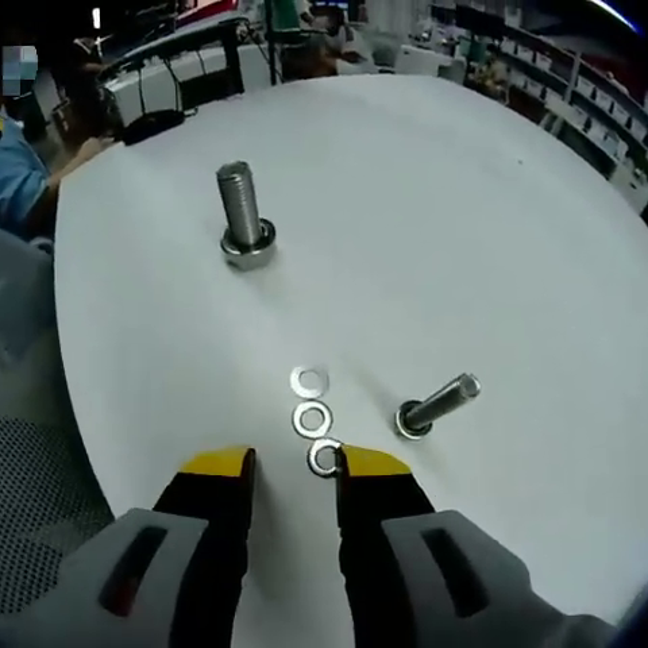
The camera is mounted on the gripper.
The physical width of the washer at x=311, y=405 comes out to 19 mm.
